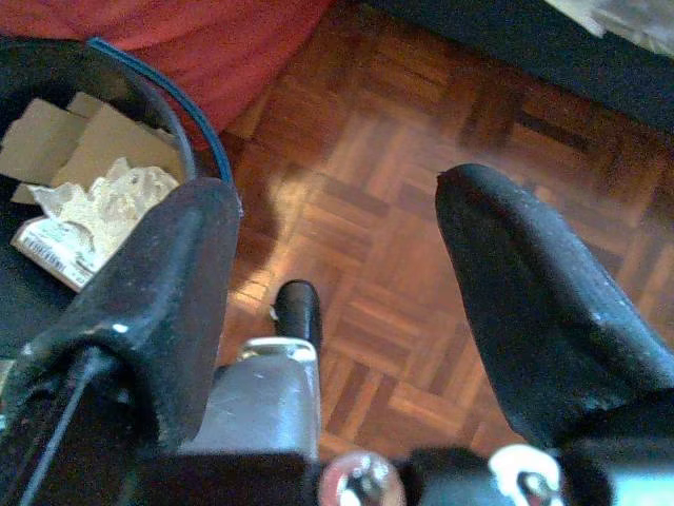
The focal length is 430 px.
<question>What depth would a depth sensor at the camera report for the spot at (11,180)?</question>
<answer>48.2 cm</answer>
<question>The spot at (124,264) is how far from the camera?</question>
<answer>6.1 cm</answer>
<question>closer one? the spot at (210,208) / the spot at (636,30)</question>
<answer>the spot at (210,208)</answer>
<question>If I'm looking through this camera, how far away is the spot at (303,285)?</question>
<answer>65.4 cm</answer>
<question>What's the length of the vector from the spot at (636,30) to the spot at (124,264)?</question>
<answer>54.8 cm</answer>
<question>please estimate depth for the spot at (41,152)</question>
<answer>46.7 cm</answer>
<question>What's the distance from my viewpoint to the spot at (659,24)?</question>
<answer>41.3 cm</answer>
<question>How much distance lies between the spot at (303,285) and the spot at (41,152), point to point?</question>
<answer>37.3 cm</answer>
